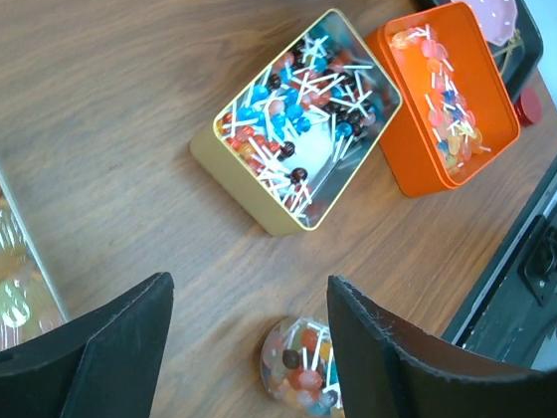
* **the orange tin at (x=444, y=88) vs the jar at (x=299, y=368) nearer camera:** jar
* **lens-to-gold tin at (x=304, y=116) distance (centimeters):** 38.0
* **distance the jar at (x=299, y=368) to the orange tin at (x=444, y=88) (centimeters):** 40.8
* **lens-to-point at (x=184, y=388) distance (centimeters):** 28.1
